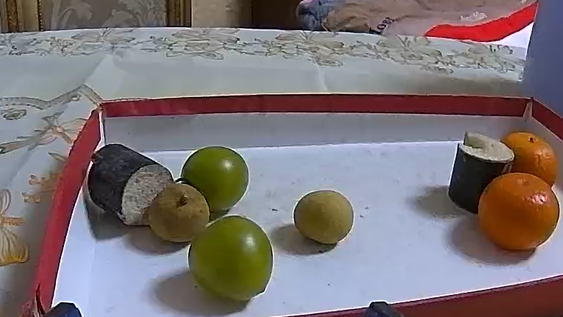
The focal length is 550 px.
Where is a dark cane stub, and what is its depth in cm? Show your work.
Position in the image: (125, 181)
Opposite edges: (106, 214), (142, 153)
Size in the image = √((142 - 106)² + (214 - 153)²) = 71 px
True size ≈ 3.5 cm
Distance from the camera = focal length · true size / size in the image = 550 · 3.5 / 71 = 27.1 cm
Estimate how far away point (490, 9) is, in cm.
139.2
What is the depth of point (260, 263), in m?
0.218
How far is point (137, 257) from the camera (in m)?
0.253
